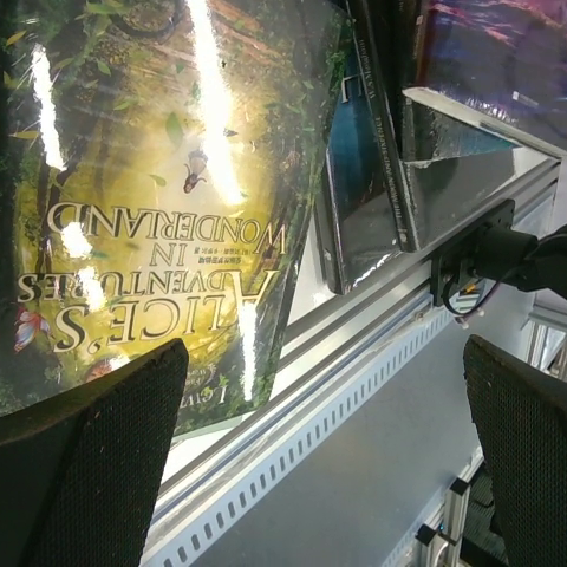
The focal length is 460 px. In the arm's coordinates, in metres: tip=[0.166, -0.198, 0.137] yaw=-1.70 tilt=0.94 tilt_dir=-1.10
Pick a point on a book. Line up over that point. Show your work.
Book: at (156, 132)
Spot straight below the gripper: (181, 280)
Offset right in the picture ≈ -0.004 m
Offset up in the picture ≈ 0.062 m
Picture right, in the arm's axes = (cos(yaw), sin(yaw)) = (cos(-1.70), sin(-1.70)) = (-0.129, -0.992)
Picture up, in the arm's axes = (-sin(yaw), cos(yaw)) = (0.992, -0.129)
Move = offset right * picture right + offset up * picture up = -0.004 * (-0.129, -0.992) + 0.062 * (0.992, -0.129) = (0.062, -0.004) m
Goal = tip + move = (0.166, -0.198) + (0.062, -0.004) = (0.228, -0.202) m
Distance to move = sqrt(0.062^2 + (-0.004)^2) = 0.062 m
Lined up to begin with (within 0.02 m)? 0.062 >= 0.02, so no
